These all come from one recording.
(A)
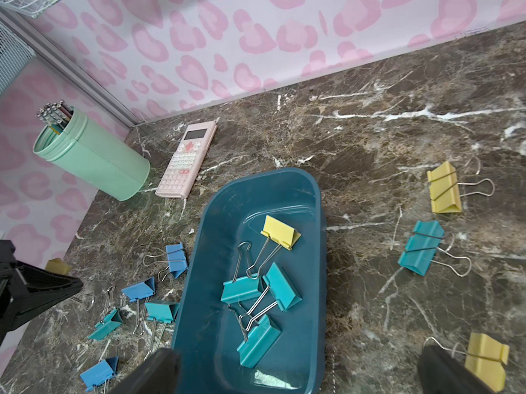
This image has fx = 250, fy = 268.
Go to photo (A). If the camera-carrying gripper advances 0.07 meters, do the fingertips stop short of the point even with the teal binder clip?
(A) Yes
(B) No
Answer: A
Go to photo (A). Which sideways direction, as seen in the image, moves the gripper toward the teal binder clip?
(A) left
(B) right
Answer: A
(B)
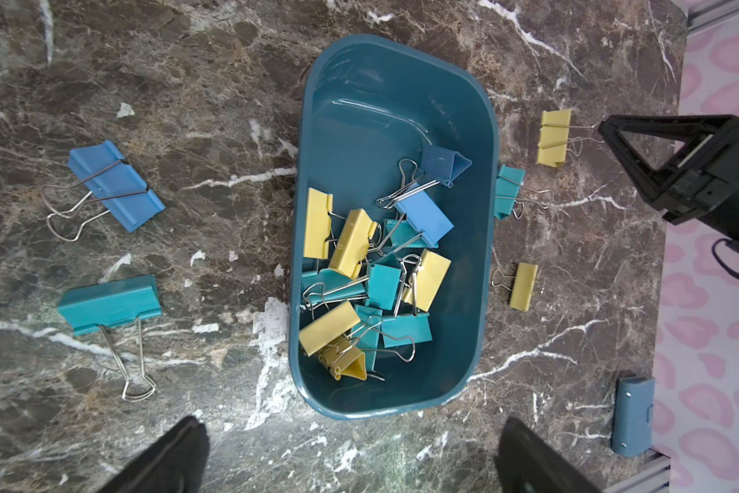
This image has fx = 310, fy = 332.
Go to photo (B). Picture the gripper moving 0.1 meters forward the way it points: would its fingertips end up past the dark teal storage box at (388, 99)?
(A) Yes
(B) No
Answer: B
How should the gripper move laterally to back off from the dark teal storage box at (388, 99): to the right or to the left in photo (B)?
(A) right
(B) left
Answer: B
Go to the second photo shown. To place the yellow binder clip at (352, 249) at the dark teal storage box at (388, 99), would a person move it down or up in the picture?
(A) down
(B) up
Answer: B
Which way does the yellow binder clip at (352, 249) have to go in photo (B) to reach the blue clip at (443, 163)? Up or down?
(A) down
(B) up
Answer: B
